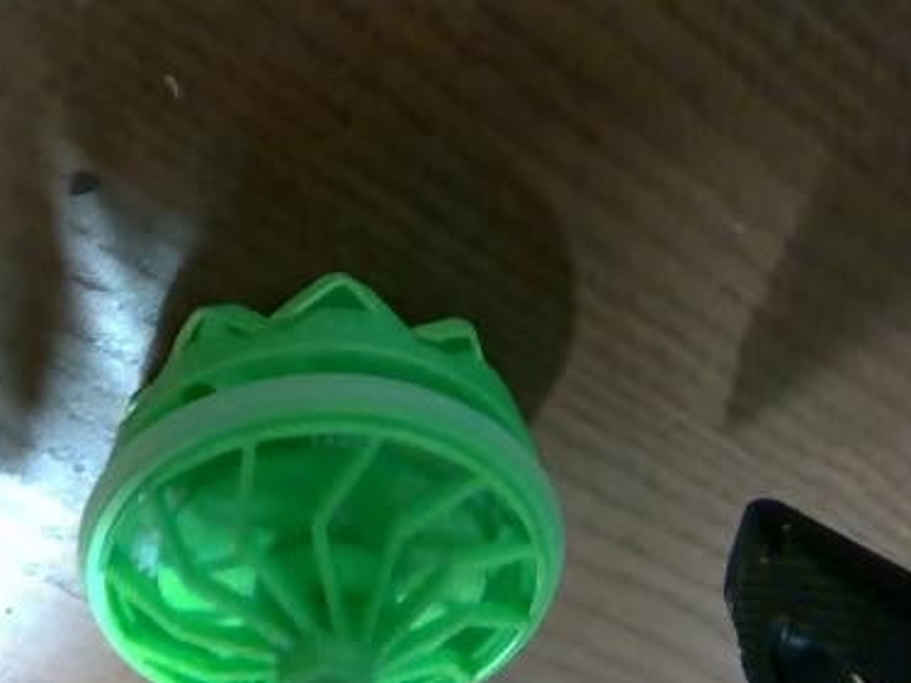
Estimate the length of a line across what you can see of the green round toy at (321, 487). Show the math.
Real size ≈ 4.6 cm
Opposite edges: (95, 487), (550, 487)
Size in the image = 550 - 95 = 455 px
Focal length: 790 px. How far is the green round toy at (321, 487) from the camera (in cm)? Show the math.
Depth = focal length × real size / size in the image = 790 × 4.6 / 455 = 8.0 cm
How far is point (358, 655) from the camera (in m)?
0.079
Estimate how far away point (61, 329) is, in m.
0.097
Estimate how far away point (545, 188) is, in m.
0.090
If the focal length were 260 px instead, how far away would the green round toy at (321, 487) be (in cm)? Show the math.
Depth = focal length × real size / size in the image = 260 × 4.6 / 455 = 2.6 cm
